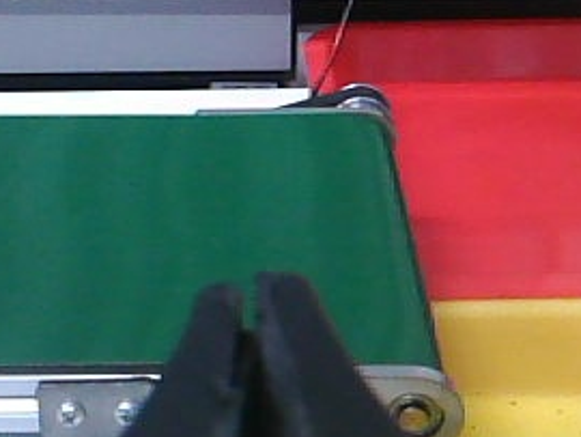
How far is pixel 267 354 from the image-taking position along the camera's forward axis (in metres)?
0.097

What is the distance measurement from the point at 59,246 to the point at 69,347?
0.167 feet

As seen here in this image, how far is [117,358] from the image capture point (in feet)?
0.981

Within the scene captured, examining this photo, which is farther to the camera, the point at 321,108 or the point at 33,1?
the point at 33,1

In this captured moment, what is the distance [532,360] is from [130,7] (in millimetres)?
306

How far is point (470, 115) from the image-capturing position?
1.869 feet

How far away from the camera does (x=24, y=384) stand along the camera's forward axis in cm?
29.5

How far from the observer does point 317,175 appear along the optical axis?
15.03 inches

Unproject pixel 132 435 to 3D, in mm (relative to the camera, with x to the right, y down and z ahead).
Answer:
(-12, 17, 85)

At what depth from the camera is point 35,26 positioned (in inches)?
22.94

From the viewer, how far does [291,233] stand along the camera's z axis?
35.1cm

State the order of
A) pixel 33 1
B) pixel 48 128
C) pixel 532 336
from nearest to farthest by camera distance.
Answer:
pixel 532 336
pixel 48 128
pixel 33 1

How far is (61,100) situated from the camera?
590 mm

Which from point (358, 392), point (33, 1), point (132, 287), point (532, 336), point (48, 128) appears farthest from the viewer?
point (33, 1)

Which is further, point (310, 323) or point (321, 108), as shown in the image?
point (321, 108)

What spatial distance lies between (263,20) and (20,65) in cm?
14.3

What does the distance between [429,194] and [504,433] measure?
0.152 metres

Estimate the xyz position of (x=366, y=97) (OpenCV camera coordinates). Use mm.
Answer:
(31, -49, 432)

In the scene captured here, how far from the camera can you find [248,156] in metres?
0.393

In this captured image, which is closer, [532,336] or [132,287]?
[132,287]

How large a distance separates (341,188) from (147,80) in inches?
10.37

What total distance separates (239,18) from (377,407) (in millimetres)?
513

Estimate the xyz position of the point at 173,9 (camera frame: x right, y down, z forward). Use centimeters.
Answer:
(-6.5, -11.6, 57.9)
